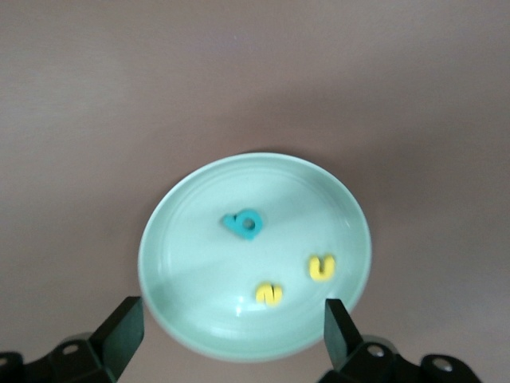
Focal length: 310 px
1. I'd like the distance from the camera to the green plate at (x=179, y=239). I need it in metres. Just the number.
0.272
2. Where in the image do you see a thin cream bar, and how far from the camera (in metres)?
Not found
